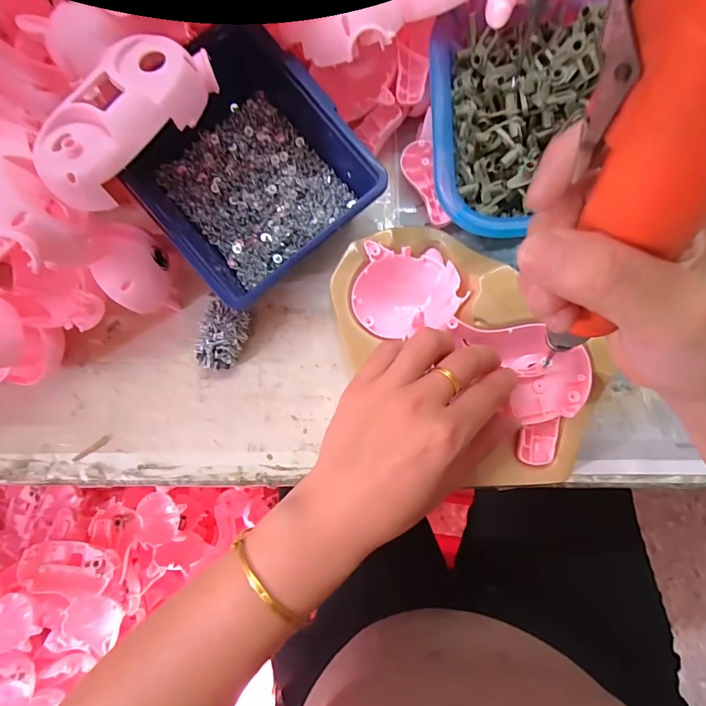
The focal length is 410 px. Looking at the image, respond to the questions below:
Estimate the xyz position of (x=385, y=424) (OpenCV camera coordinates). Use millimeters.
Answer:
(17, 37, 217)

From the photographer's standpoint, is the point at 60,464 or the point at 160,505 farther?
the point at 160,505

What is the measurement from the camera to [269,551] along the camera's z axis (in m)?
0.213

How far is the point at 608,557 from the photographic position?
1.275 ft

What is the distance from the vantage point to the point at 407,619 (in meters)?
0.351

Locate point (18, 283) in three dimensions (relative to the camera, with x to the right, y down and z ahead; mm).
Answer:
(-243, -51, 302)

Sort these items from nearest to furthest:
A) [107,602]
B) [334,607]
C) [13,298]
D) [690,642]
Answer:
[13,298] < [334,607] < [107,602] < [690,642]

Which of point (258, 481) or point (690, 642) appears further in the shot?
point (690, 642)

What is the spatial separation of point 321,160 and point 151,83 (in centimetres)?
13.1

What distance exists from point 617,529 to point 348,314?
35.2 centimetres

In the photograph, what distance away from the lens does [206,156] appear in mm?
326

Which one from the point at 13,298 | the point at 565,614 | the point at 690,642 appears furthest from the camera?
the point at 690,642

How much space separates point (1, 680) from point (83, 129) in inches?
29.84

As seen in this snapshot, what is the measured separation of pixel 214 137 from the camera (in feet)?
1.068

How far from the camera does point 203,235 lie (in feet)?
1.055

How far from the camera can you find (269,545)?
21.4 cm

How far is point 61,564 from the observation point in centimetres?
57.9

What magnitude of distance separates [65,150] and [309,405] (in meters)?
0.215

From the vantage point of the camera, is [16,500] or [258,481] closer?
[258,481]

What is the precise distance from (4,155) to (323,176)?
0.644 ft

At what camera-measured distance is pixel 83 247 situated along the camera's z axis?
0.260 m

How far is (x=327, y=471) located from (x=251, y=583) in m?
0.067

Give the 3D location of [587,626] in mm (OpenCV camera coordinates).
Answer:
(205, 239, 363)
